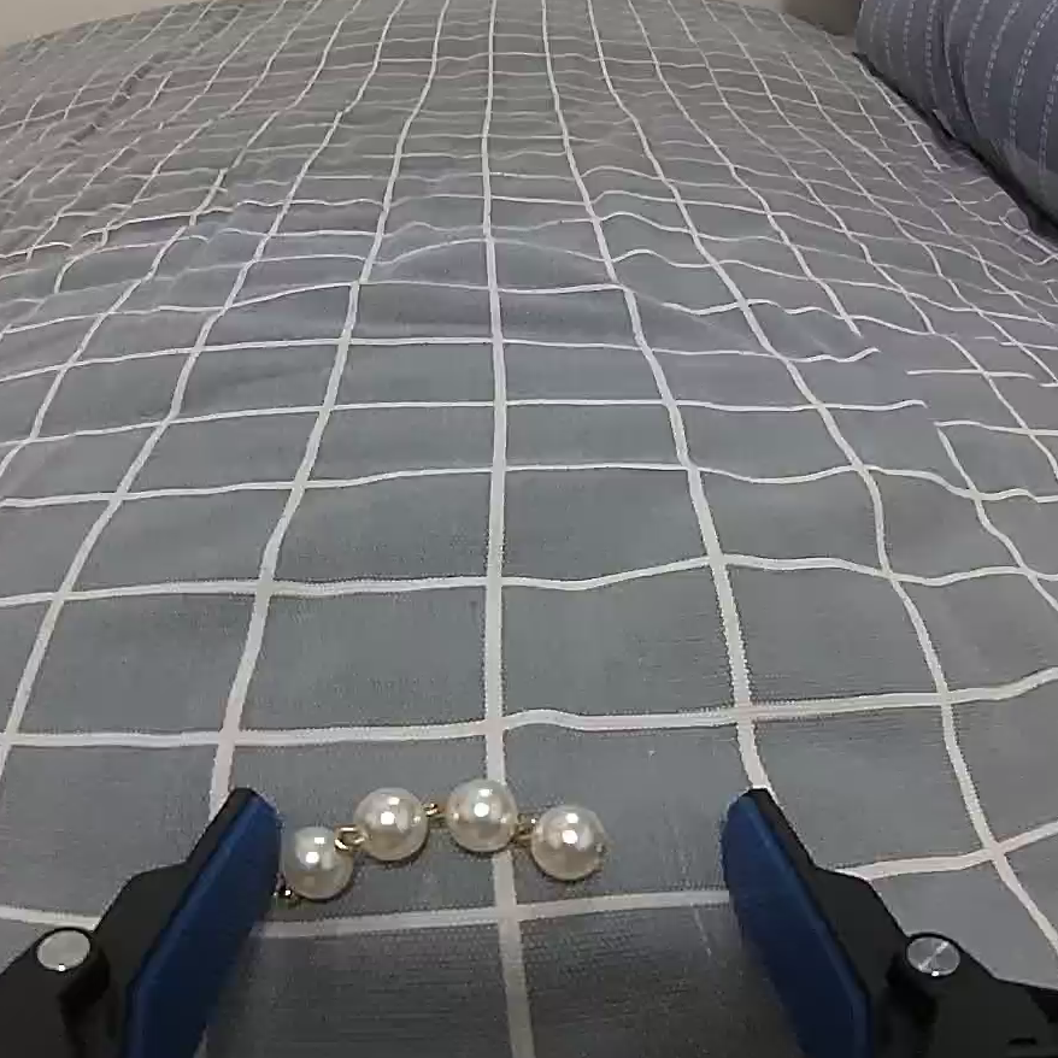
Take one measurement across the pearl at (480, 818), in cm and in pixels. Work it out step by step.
True span ≈ 1.2 cm
Endpoints: (474, 852), (489, 779)
Apparent span = √((489 - 474)² + (852 - 779)²) = 75 px
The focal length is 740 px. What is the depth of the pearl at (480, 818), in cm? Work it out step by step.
Distance = focal length × true span / apparent span = 740 × 1.2 / 75 = 11.8 cm
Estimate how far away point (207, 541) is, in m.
0.162
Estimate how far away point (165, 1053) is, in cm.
6.3
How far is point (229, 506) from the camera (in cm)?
17.0
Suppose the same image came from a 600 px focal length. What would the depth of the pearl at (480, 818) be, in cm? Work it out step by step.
Distance = focal length × true span / apparent span = 600 × 1.2 / 75 = 9.6 cm
